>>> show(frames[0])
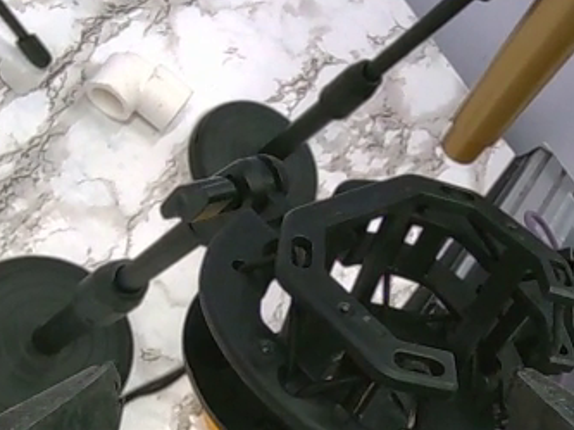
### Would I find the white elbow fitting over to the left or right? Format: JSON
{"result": "left"}

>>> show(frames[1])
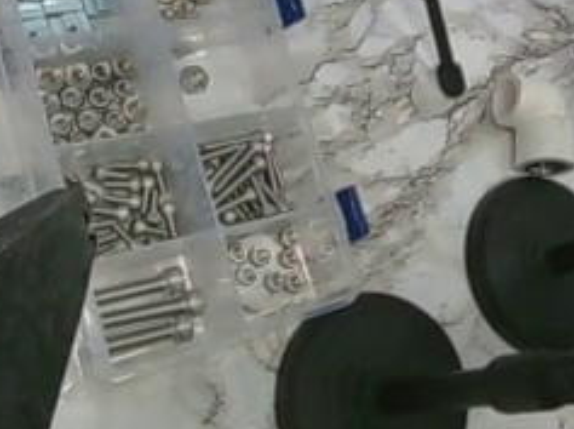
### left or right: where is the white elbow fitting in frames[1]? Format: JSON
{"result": "right"}

